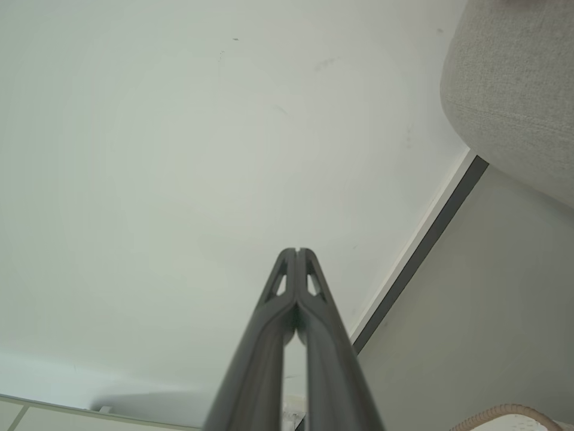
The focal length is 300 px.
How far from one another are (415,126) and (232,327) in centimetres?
71.8

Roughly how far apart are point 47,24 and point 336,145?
21.75 inches

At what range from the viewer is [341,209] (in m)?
0.69

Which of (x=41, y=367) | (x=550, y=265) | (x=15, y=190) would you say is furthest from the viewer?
(x=41, y=367)

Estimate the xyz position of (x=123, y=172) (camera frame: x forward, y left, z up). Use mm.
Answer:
(640, 345, 91)

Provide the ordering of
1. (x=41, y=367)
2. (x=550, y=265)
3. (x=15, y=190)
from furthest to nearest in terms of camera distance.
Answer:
(x=41, y=367), (x=15, y=190), (x=550, y=265)

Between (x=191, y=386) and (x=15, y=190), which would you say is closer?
(x=15, y=190)

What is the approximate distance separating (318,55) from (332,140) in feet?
0.51

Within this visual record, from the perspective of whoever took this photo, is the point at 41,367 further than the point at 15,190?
Yes

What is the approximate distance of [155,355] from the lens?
902 millimetres

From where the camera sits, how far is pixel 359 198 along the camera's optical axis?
68.1cm

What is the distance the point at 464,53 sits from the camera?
306 millimetres

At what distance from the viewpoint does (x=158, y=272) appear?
0.76m

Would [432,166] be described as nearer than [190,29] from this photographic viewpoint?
No

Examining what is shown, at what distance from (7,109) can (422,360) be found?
3.376 ft

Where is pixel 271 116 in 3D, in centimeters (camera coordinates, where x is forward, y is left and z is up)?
(59.8, 3.1, 19.5)

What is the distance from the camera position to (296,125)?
23.85 inches

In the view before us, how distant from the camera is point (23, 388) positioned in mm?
963

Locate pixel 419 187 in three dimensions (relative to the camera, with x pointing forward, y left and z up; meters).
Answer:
(0.672, -0.308, 0.066)

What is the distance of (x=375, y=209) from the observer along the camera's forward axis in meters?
0.69

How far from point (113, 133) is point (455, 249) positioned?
0.79 meters

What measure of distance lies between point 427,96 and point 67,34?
66.4 centimetres

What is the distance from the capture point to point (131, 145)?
61.6 cm
